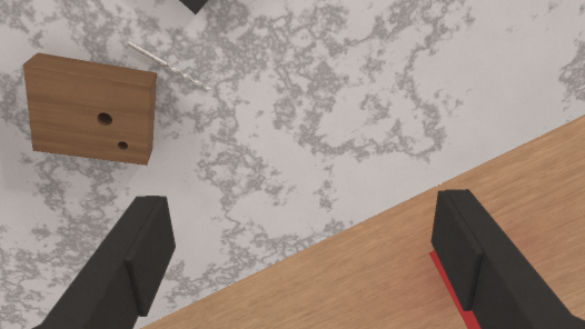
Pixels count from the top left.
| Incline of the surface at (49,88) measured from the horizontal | 0 deg |
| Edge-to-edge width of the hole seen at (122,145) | 0.6 cm |
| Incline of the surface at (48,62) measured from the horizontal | 89 deg |
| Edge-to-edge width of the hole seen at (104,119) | 0.9 cm |
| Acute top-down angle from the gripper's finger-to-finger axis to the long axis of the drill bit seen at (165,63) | 37 deg |
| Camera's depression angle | 57 deg |
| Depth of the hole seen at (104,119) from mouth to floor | 1.1 cm |
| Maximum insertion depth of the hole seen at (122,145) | 0.6 cm |
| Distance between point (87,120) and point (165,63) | 5.8 cm |
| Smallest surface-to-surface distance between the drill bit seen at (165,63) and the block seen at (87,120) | 0.7 cm |
